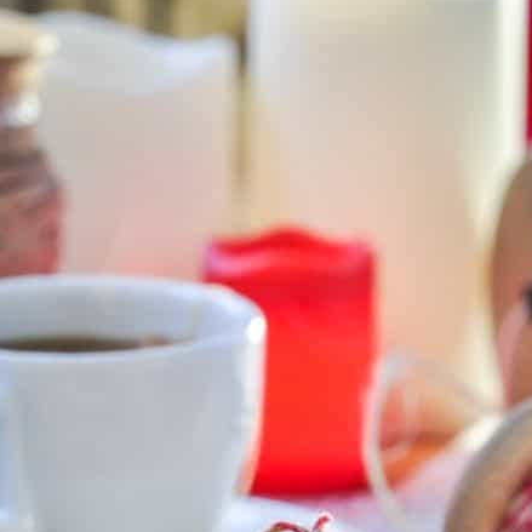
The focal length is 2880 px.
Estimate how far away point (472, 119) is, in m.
0.85
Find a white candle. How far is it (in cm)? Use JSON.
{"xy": [395, 119], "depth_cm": 83.9}
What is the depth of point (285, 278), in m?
0.77
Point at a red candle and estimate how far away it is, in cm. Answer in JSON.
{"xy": [308, 352], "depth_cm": 78.0}
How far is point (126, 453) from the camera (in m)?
0.64
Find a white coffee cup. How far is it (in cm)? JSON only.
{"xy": [87, 428], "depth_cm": 63.6}
